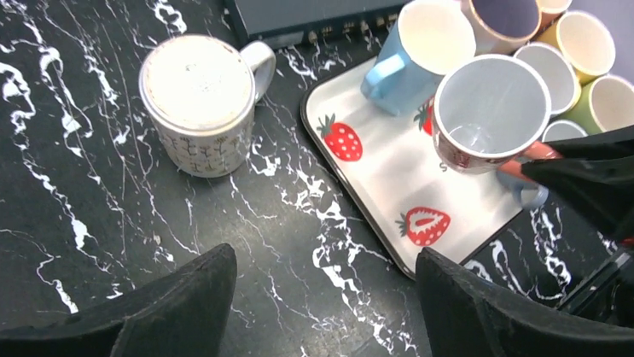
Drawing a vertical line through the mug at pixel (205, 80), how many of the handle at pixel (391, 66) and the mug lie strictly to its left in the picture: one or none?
None
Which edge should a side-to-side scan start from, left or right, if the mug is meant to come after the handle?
Right
